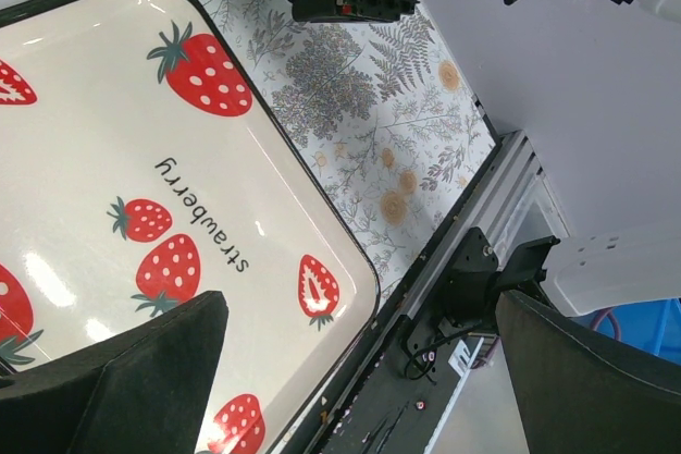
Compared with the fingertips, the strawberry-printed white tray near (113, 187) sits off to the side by 18.1 cm to the left.
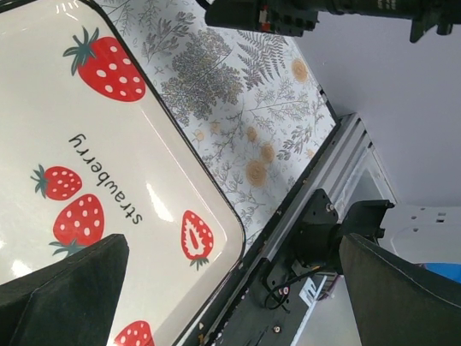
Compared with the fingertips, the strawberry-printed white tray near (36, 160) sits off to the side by 18.3 cm to the left.
